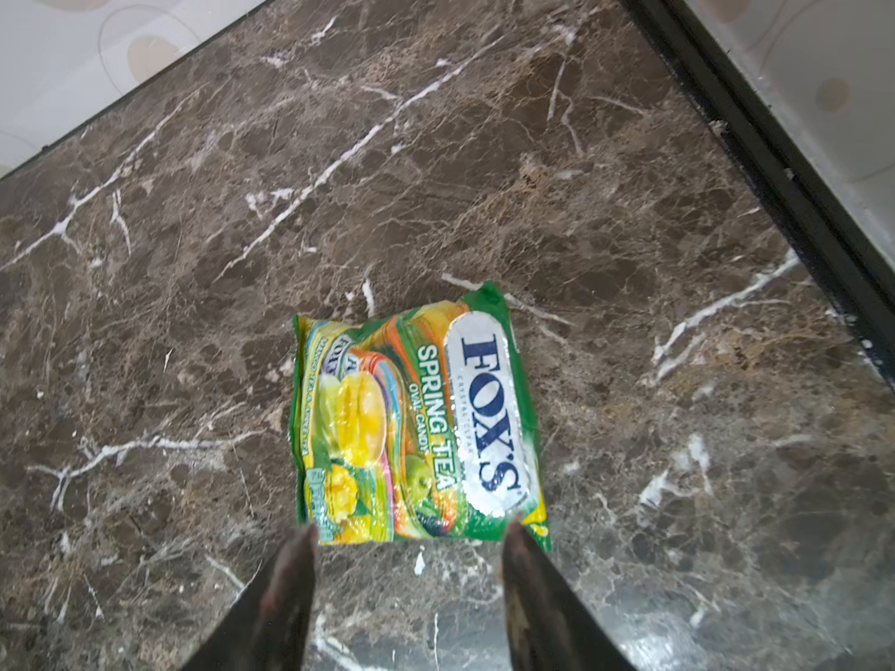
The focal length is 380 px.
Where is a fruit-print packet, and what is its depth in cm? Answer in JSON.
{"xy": [413, 427], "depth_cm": 20.8}
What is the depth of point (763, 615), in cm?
17.9
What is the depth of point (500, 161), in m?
0.258
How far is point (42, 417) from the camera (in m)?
0.322
